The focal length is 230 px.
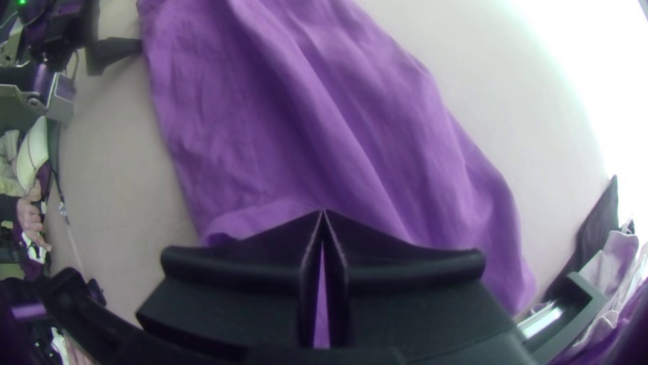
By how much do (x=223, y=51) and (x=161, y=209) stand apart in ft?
0.518

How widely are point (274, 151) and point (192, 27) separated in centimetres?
16.2

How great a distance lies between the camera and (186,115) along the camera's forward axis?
176mm

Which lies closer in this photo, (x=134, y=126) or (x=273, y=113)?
(x=273, y=113)

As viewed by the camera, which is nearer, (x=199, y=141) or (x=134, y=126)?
(x=199, y=141)

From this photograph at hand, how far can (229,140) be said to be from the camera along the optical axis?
0.167 m

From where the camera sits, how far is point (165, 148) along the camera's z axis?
0.184 m

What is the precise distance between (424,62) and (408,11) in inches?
2.43

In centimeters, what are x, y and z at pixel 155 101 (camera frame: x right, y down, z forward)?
(-16.9, -5.3, 18.3)

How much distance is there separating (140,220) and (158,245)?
0.118ft

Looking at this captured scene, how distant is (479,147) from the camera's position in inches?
6.31

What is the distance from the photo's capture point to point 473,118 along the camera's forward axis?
0.165 meters

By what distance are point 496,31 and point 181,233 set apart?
1.244 feet

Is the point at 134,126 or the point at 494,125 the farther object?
the point at 134,126

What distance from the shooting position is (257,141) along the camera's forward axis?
16.5 cm

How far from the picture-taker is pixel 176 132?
0.176 metres

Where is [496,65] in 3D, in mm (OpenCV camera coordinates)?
(169, -89, 170)

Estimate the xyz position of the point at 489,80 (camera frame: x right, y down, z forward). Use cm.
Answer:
(15.4, -7.0, 16.9)

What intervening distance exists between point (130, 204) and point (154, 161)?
6.3cm

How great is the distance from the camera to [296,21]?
16.9cm

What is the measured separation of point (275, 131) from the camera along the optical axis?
0.164 meters
